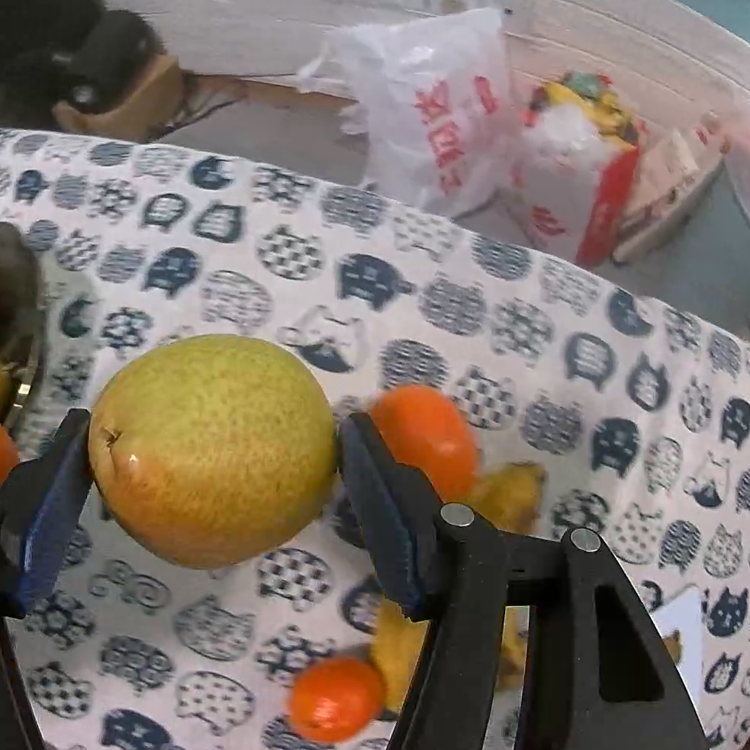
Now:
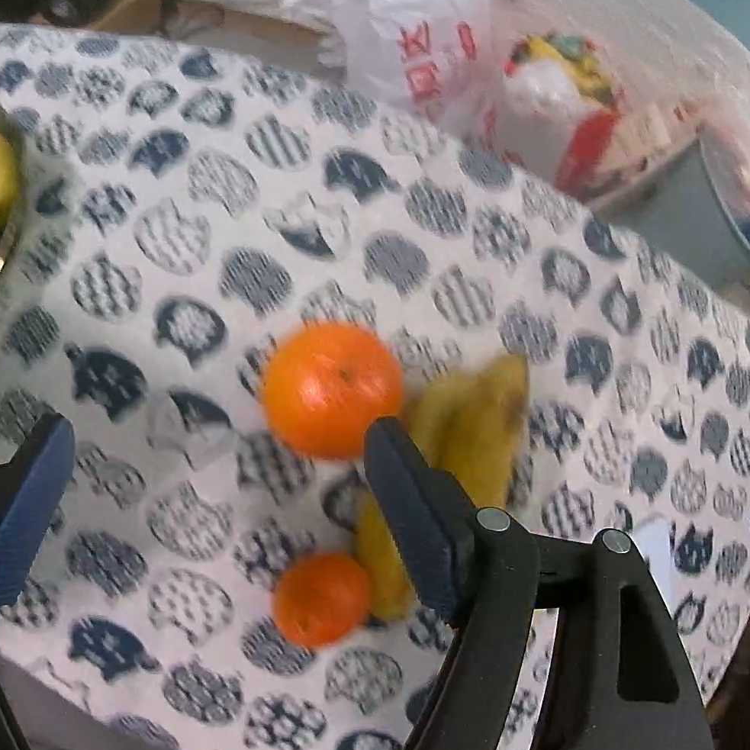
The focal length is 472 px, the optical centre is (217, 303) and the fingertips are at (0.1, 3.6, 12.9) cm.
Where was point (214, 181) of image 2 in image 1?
[227, 299]
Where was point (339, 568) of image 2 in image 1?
[356, 666]
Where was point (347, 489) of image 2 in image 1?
[365, 596]
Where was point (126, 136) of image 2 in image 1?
[141, 252]
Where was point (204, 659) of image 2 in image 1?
[226, 748]
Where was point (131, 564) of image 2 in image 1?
[159, 664]
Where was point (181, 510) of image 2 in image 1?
[205, 618]
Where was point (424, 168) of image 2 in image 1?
[439, 265]
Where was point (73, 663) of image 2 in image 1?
[105, 748]
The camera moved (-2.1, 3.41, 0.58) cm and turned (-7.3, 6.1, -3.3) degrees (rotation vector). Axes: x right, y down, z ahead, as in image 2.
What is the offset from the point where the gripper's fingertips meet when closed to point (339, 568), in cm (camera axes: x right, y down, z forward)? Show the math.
Same point in image 1: (356, 666)
Lens distortion: too large to triangulate
Depth by eye ≈ 18.0 cm
Right of the camera ≈ 5.4 cm
Down from the camera ≈ 11.8 cm
From the fingertips = (right, down, depth) − fingertips = (5.4, 11.8, 18.0) − (0.1, 3.6, 12.9) = (5.3, 8.2, 5.1) cm
Would the fingertips close on that exact spot? no
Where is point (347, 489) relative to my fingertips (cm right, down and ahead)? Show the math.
Same point in image 1: (365, 596)
Lens distortion: too large to triangulate
Depth by eye ≈ 22.6 cm
Right of the camera ≈ 6.8 cm
Down from the camera ≈ 9.7 cm
From the fingertips = (right, down, depth) − fingertips = (6.8, 9.7, 22.6) − (0.1, 3.6, 12.9) = (6.7, 6.1, 9.7) cm
Would the fingertips close on that exact spot? no
